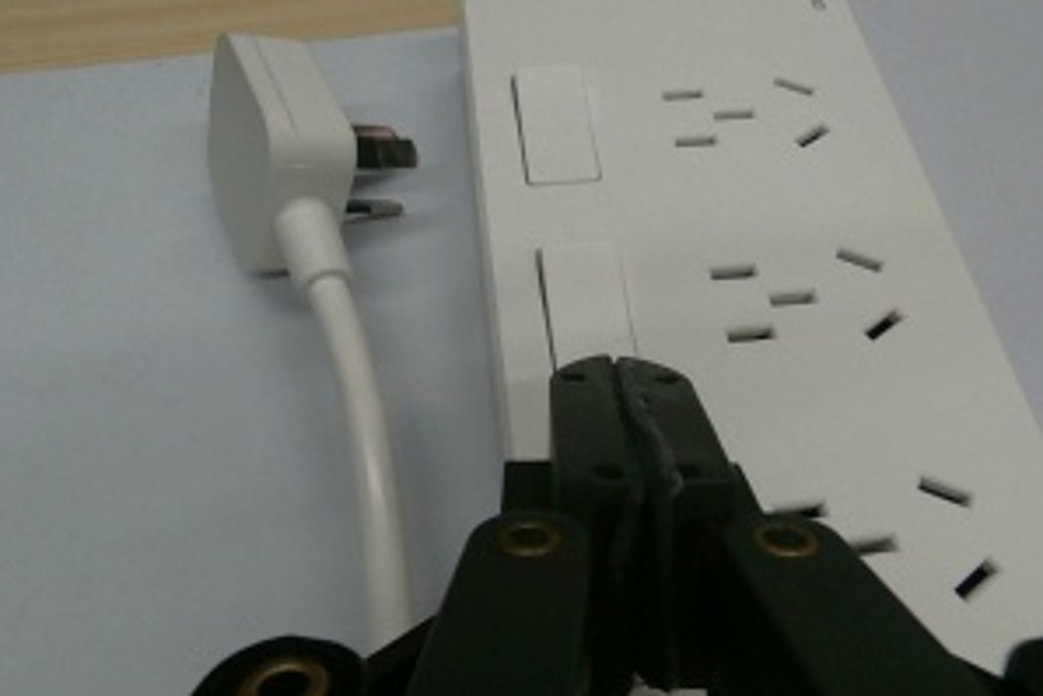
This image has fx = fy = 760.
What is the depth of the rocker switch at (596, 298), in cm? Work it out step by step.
True span: about 1.3 cm
Endpoints: (547, 306), (623, 294)
Span in the image = sqrt((623 - 547)^2 + (306 - 294)^2) = 77 px
Distance = focal length * true span / span in the image = 760 * 1.3 / 77 = 12.8 cm
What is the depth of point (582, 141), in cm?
14.4
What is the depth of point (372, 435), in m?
0.12
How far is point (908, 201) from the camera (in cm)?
14.0
